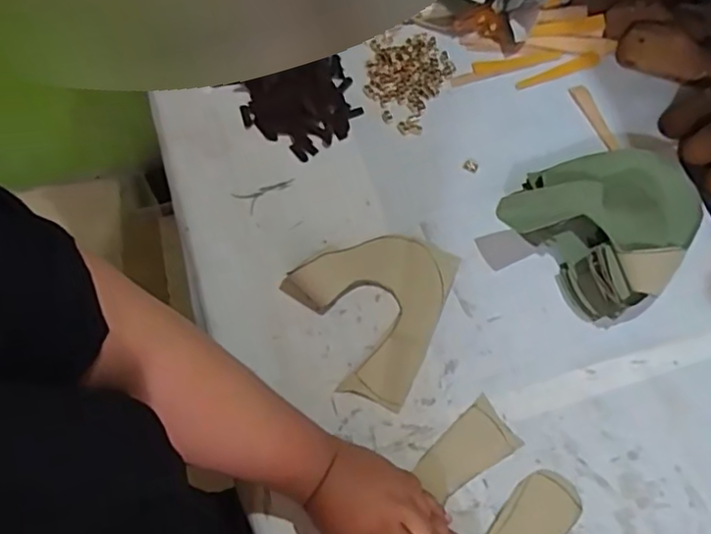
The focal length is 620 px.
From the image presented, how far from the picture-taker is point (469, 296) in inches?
26.13

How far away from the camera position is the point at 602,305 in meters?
0.63

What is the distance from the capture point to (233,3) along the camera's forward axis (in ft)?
3.94

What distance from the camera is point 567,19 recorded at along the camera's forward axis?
815 mm

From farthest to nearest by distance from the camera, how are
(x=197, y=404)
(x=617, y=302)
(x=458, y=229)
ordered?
(x=458, y=229), (x=617, y=302), (x=197, y=404)

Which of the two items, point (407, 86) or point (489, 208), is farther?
point (407, 86)

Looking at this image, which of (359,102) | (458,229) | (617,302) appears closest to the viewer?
(617,302)

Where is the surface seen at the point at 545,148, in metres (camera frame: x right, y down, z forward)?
(0.227, -0.141, 0.741)

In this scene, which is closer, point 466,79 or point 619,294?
point 619,294

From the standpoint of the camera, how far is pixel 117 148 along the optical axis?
158.6cm

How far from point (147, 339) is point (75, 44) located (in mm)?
1064

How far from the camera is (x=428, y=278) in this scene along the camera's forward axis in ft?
2.21

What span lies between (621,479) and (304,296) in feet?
1.17

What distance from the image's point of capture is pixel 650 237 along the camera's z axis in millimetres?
637

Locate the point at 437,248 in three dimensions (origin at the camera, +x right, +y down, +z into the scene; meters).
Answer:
(0.091, -0.020, 0.687)

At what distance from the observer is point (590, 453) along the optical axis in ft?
1.96

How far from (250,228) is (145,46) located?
77.3 cm

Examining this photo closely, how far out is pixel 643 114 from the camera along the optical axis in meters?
0.76

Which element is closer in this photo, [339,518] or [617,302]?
[339,518]

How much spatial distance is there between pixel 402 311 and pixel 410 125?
24.6 centimetres

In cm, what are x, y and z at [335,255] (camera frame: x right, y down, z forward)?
(-2.2, -1.2, 66.6)

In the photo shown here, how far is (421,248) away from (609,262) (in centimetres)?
19.3

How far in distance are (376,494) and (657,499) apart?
0.896 ft
